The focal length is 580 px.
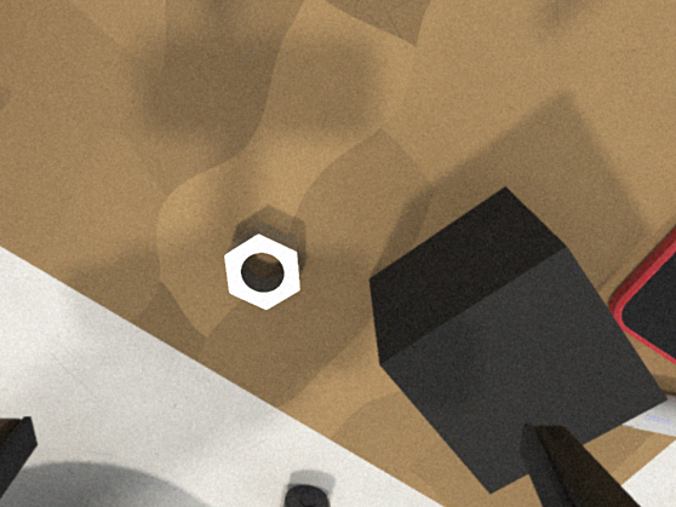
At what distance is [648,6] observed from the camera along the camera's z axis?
0.628 feet

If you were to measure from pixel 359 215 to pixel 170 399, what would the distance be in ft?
0.380

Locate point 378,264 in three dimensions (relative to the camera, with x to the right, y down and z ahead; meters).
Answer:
(0.016, 0.004, 0.225)

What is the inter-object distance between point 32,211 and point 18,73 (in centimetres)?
5.0

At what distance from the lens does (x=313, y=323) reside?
0.768ft

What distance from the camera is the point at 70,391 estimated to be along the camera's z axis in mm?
247

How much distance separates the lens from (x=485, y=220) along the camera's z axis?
0.201 meters

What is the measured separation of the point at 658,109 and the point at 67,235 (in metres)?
0.219

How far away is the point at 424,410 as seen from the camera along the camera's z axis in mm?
176

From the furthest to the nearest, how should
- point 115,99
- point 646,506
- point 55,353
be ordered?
point 646,506
point 55,353
point 115,99

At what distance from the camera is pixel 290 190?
0.214 m

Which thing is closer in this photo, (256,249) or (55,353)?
(256,249)

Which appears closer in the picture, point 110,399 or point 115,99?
point 115,99

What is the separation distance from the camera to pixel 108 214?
217 mm

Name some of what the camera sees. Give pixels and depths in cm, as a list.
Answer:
- nut [255, 283]: 22.0 cm
- cube [504, 339]: 16.7 cm

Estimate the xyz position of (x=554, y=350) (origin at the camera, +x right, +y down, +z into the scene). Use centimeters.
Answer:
(6.2, 2.8, 16.8)

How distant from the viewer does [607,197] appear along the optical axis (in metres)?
0.215

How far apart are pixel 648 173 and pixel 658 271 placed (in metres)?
0.036
